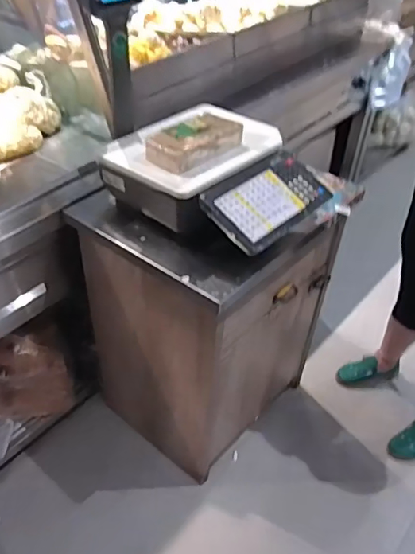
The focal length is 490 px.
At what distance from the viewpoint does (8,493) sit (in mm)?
1404

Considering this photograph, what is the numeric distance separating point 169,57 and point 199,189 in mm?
720

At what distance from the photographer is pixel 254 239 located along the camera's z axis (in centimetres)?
101.3

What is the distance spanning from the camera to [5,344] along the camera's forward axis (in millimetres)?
1329

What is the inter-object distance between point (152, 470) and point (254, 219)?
0.91 meters

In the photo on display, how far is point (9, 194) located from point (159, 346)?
0.60 meters

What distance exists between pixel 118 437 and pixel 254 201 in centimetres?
90.0

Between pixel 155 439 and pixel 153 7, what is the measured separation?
1616mm

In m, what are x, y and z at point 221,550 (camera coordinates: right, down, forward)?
(0.039, 0.747, 1.261)

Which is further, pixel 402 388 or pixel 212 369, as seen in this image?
pixel 402 388

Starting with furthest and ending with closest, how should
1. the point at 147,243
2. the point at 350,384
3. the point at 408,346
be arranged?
the point at 350,384
the point at 408,346
the point at 147,243

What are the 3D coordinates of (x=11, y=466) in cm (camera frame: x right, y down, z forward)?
(-63.3, 61.0, 147.4)

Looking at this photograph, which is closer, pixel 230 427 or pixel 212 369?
pixel 212 369

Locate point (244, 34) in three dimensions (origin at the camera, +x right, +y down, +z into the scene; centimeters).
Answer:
(12.1, -82.8, 182.5)

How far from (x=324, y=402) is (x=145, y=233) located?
97.3 cm

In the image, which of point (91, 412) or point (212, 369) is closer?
point (212, 369)

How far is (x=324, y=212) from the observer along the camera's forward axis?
121.2cm

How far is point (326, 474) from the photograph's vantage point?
1.57 metres

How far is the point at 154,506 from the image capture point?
4.810 feet

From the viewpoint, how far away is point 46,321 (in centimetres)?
137.3

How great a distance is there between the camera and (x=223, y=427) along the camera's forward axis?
4.489 feet

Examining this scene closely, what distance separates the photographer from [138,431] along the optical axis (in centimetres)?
154.2

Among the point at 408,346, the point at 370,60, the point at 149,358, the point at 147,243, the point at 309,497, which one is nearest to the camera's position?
the point at 147,243
